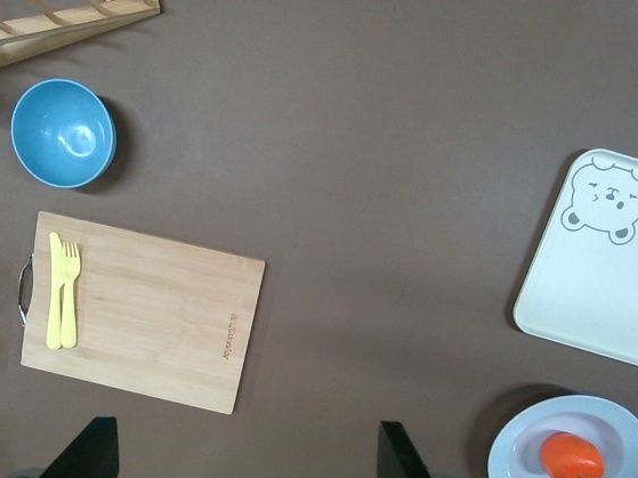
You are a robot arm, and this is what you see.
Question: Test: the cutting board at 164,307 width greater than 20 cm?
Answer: Yes.

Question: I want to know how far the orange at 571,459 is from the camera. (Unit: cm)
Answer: 61.1

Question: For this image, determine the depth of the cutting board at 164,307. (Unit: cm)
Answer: 64.1

